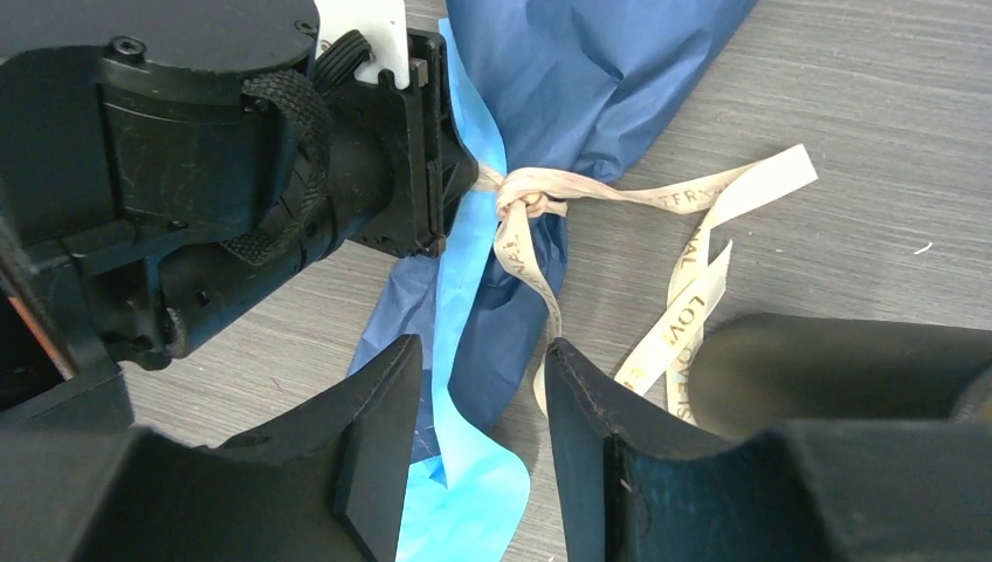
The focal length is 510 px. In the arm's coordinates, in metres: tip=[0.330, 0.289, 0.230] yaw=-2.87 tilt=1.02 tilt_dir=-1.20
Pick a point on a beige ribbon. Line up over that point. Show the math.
Beige ribbon: pixel (731, 192)
Where the gripper would land: (529, 353)
Error right in the image ~ 0.131 m
Error up in the image ~ 0.102 m
Image right, in the arm's axes = (cos(yaw), sin(yaw)) = (cos(-2.87), sin(-2.87)) = (-0.963, -0.268)
Image up, in the arm's axes = (-sin(yaw), cos(yaw)) = (0.268, -0.963)
Move = error right * image right + error up * image up = 0.131 * (-0.963, -0.268) + 0.102 * (0.268, -0.963) = (-0.099, -0.133) m
Target = tip + move = (0.330, 0.289) + (-0.099, -0.133) = (0.231, 0.156) m
Length of the move = sqrt((-0.099)**2 + (-0.133)**2) = 0.166 m
Lined up before moving (within 0.02 m)? 0.166 >= 0.02, so no
